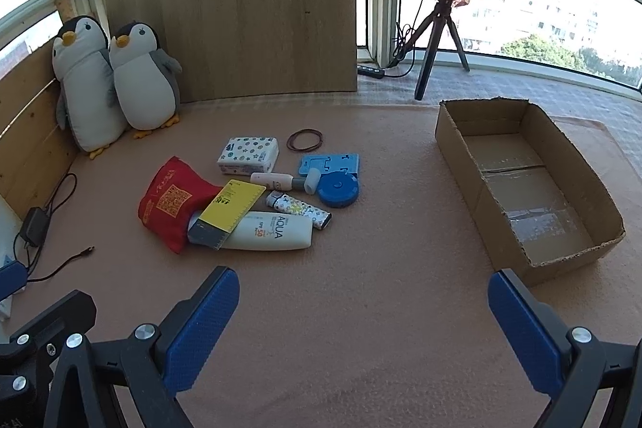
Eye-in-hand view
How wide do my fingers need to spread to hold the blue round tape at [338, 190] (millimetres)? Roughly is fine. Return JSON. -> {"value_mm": 50}
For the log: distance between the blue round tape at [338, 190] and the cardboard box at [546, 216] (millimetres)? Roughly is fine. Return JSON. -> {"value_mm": 266}
